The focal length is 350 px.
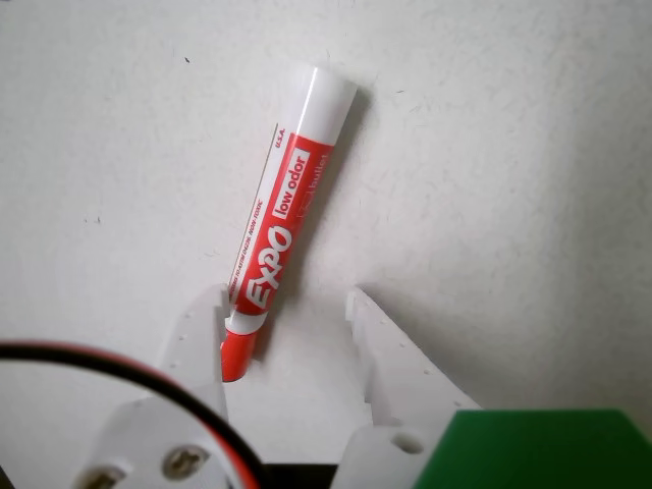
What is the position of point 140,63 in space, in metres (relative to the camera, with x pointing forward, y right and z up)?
(0.126, -0.066, 0.066)

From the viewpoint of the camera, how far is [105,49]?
0.128 metres

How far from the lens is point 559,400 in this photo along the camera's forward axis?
12.5cm

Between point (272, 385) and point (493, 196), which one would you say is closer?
point (493, 196)

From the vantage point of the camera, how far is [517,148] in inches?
4.03

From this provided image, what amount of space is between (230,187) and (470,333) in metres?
0.102

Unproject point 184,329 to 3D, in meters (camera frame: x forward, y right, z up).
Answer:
(0.099, -0.039, -0.022)

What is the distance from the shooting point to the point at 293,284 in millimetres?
139

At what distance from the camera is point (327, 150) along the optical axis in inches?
4.13

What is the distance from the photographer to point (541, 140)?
100 mm

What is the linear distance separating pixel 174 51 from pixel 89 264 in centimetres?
10.5

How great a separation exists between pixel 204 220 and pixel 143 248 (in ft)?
0.116

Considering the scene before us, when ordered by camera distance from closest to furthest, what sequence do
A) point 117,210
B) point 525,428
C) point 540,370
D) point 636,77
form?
point 525,428 → point 636,77 → point 540,370 → point 117,210

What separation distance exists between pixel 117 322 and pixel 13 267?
66 millimetres

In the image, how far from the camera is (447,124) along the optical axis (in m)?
0.106

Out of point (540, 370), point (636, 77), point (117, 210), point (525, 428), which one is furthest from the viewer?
point (117, 210)

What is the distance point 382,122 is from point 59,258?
0.164 metres

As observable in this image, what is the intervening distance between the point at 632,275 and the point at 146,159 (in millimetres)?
171

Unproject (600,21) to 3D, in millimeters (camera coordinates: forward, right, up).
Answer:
(87, 70, 58)

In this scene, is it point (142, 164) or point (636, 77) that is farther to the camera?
point (142, 164)

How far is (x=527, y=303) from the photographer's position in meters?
0.117

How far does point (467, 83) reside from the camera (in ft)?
0.330

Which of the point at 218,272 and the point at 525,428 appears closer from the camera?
the point at 525,428
